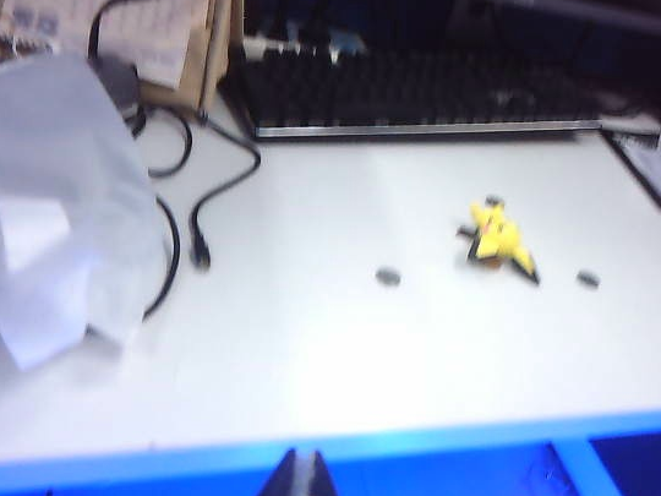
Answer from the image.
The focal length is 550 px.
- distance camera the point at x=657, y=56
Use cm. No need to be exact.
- 77 centimetres
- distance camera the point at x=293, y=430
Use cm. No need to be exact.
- 30 centimetres
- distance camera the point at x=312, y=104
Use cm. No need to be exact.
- 53 centimetres
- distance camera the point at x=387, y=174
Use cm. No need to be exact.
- 52 centimetres
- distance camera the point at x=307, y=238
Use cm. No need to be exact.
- 42 centimetres
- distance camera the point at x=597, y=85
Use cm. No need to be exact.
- 79 centimetres
